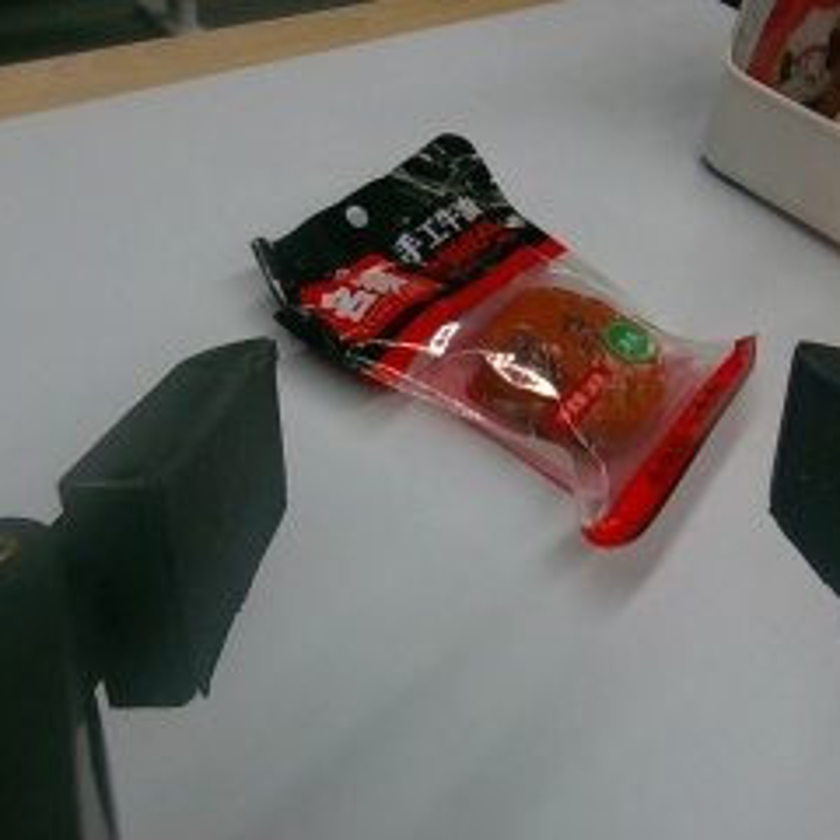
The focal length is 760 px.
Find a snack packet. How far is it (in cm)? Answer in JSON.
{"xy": [512, 330], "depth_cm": 24.0}
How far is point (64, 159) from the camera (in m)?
0.281
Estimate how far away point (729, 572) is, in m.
0.221
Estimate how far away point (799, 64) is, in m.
0.331
